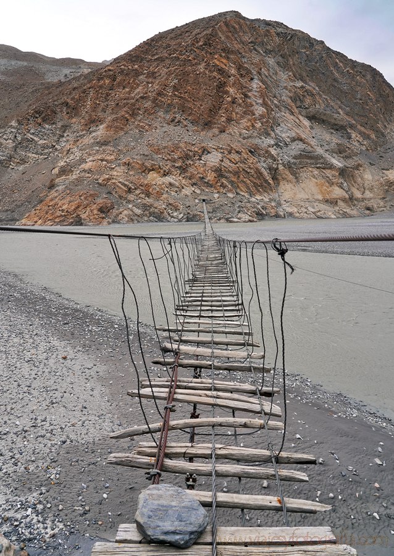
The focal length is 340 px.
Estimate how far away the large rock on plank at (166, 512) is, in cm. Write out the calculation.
Endpoints: (134, 517), (208, 517)
Physical span ≈ 28.8 cm
Span in the image = 208 − 134 = 74 px
Distance = focal length × physical span ÷ span in the image = 340 × 28.8 ÷ 74 = 132.3 cm
